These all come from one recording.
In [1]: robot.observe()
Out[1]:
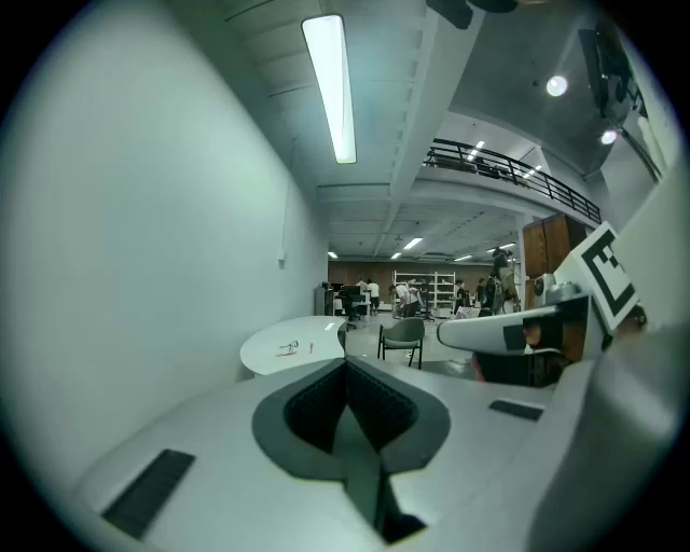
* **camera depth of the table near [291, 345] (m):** 0.87
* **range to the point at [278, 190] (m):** 1.22
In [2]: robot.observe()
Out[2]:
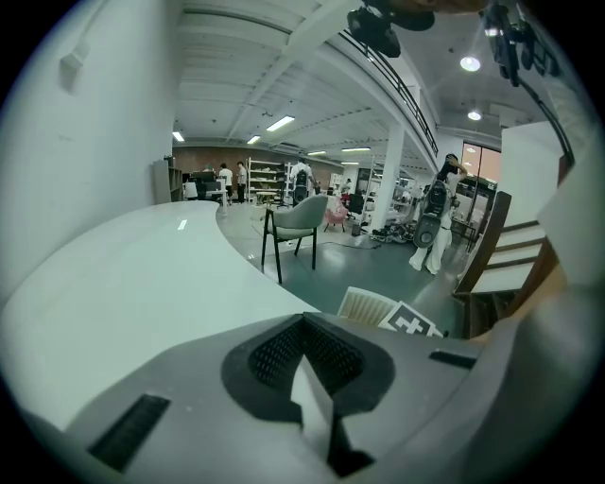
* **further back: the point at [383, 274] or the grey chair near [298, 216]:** point at [383, 274]
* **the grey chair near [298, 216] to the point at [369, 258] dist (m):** 1.43
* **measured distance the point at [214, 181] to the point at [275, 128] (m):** 2.13
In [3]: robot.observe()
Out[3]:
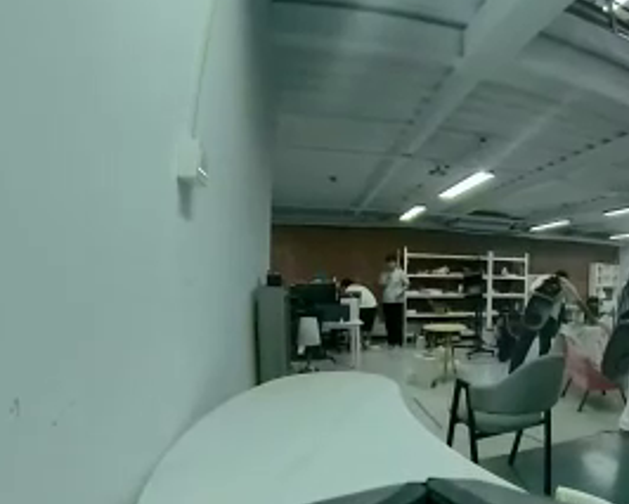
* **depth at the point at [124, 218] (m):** 0.57
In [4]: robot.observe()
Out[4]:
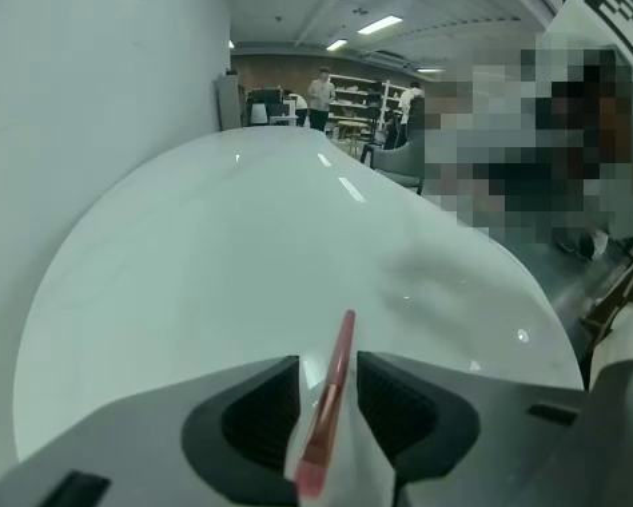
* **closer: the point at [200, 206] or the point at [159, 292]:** point at [159, 292]
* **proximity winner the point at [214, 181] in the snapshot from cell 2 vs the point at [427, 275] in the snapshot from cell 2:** point at [427, 275] in the snapshot from cell 2
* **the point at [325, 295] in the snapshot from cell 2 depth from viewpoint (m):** 1.20
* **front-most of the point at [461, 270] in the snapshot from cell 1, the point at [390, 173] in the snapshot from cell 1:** point at [390, 173] in the snapshot from cell 1
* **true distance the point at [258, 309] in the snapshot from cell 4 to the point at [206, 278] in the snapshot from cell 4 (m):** 0.06
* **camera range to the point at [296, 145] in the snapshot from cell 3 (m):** 4.09
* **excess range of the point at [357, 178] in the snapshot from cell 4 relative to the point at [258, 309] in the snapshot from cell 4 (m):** 0.21
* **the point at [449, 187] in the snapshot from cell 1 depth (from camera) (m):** 2.03
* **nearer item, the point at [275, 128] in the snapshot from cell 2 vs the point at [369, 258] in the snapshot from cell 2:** point at [369, 258] in the snapshot from cell 2
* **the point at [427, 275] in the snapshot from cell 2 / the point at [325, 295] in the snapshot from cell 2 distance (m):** 1.69
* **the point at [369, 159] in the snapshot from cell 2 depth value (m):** 4.52
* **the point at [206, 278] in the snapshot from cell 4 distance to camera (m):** 0.16
